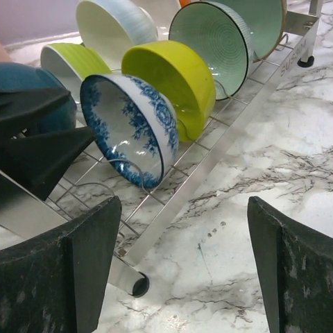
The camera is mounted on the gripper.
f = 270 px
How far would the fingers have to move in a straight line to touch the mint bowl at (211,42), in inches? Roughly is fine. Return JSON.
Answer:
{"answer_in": 9}
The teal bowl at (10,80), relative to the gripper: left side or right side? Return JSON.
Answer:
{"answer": "left"}
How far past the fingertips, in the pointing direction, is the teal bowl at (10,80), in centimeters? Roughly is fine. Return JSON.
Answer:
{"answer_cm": 15}
